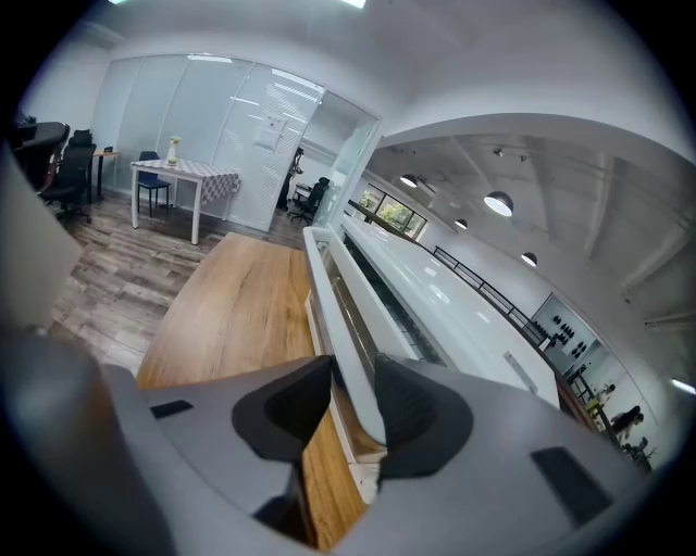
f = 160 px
Quick one: depth of the spot at (x=273, y=211) in m?
=> 2.37
Quick one: depth of the checked cloth at (x=221, y=186) in m?
=> 1.56
Quick one: depth of the spot at (x=484, y=196) in m?
=> 4.20
Quick one: depth of the spot at (x=424, y=278) in m?
=> 0.16
Quick one: depth of the spot at (x=262, y=251) in m?
=> 0.57
Quick one: depth of the spot at (x=363, y=156) in m?
=> 2.24
